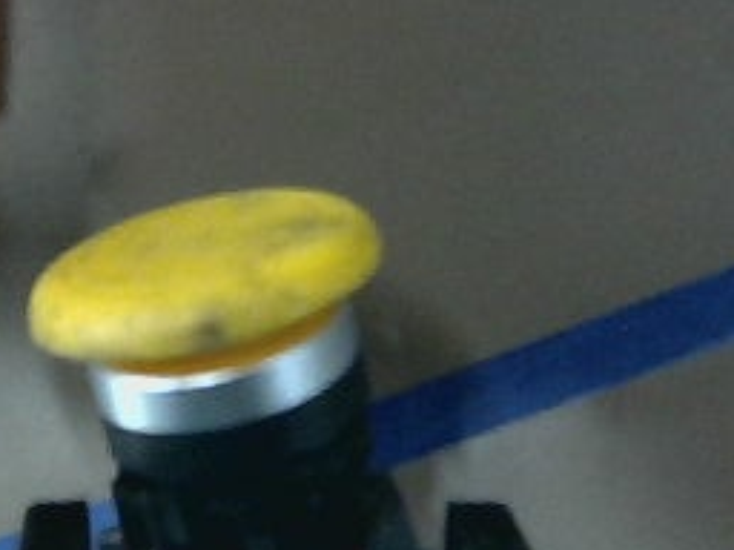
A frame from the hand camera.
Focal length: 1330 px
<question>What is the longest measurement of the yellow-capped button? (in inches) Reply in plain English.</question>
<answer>Looks like 1.6 in.</answer>
